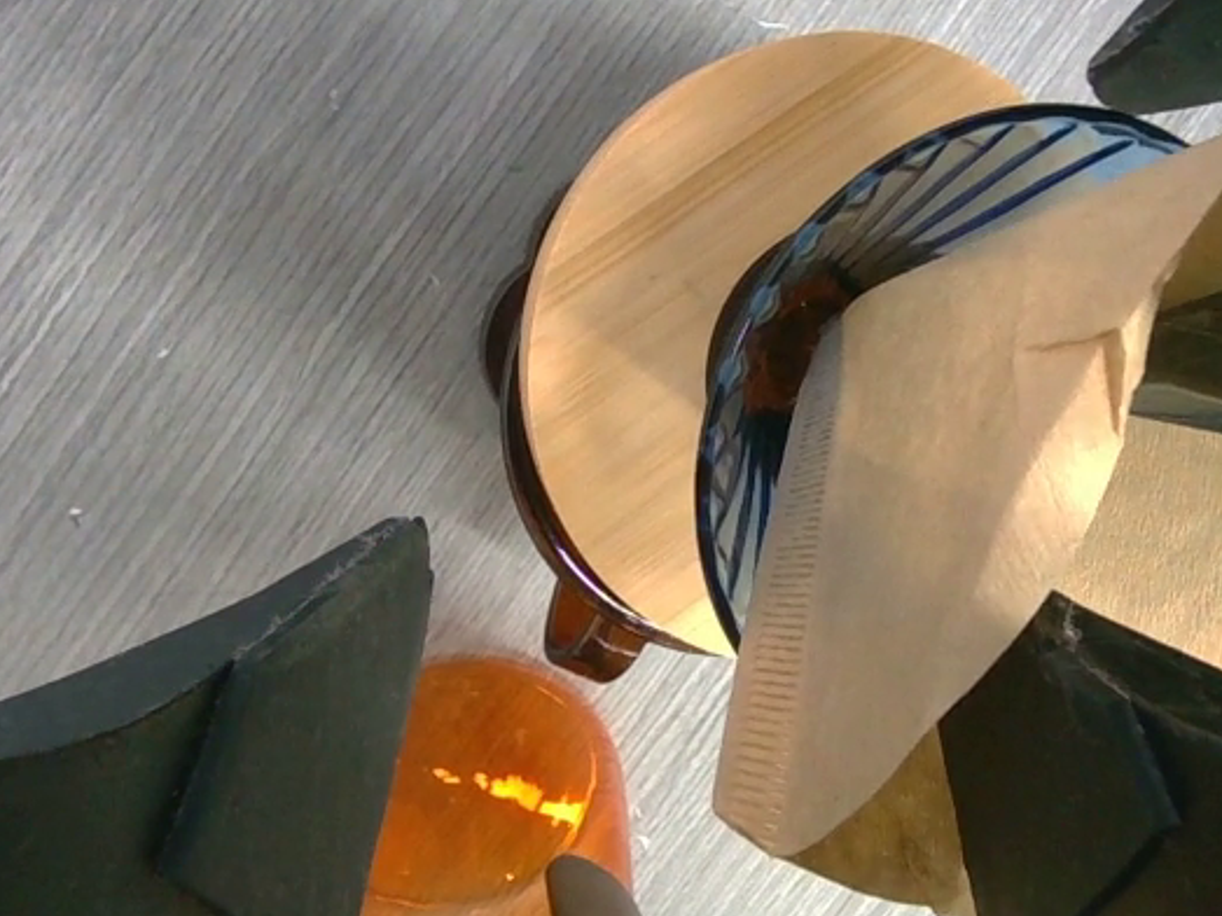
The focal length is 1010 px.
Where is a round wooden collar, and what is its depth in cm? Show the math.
Location: (746, 146)
Edge pixels: (582, 550), (853, 33)
Span in the image = sqrt((853 - 582)**2 + (550 - 33)**2) = 584 px
True span ~ 10.3 cm
Distance from the camera = focal length * true span / span in the image = 1010 * 10.3 / 584 = 17.8 cm
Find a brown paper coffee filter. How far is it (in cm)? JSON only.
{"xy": [959, 452], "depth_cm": 11.3}
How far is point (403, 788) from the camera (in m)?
0.278
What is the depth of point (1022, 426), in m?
0.104
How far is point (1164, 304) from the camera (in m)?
0.129
